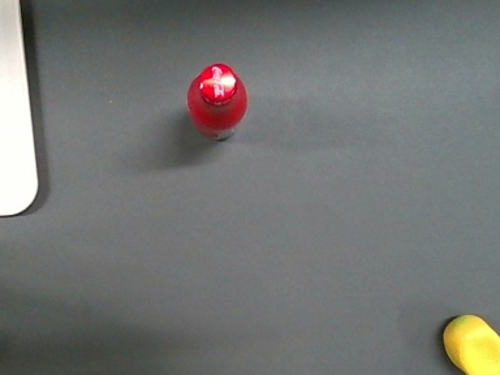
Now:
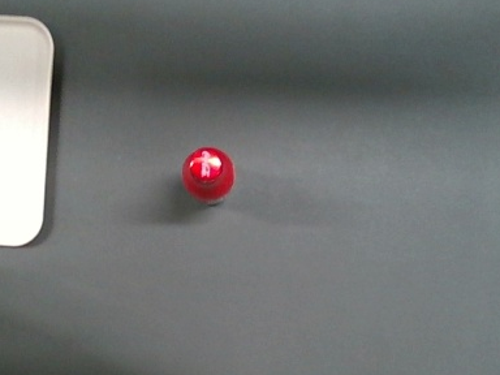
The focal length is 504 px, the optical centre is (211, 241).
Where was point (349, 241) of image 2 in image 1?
[377, 159]
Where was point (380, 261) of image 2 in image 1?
[413, 176]
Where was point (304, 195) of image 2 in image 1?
[321, 115]
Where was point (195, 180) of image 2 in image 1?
[207, 103]
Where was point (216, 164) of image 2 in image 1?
[229, 83]
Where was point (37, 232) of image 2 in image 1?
[33, 196]
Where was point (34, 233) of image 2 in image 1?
[31, 198]
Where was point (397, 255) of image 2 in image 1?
[431, 168]
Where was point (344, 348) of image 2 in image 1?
[383, 276]
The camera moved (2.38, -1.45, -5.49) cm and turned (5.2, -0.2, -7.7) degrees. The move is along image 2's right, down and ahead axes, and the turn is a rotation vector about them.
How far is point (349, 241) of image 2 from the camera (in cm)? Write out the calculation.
Match in image 1: (377, 159)
Lens distortion: small
With the camera's turn undone = (377, 159) rotated by (-5.2, 0.2, 7.7) degrees = (384, 228)
Shift in x = 384 − 349 = 35 px
Pixels from centre = 384 − 211 = 173 px
Depth = (focal length × move right − pixels from centre × move ahead) / shift = (504 × 2.38 − 173 × (-5.49)) / 35 = (1199.52 − (-949.77)) / 35 = 2149.29 / 35 = 61.4 cm
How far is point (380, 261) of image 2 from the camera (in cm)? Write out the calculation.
Match in image 1: (413, 176)
Lens distortion: small
With the camera's turn undone = (413, 176) rotated by (-5.2, 0.2, 7.7) degrees = (418, 249)
Shift in x = 418 − 380 = 38 px
Pixels from centre = 418 − 211 = 207 px
Depth = (focal length × move right − pixels from centre × move ahead) / shift = (504 × 2.38 − 207 × (-5.49)) / 38 = (1199.52 − (-1136.43)) / 38 = 2335.95 / 38 = 61.5 cm
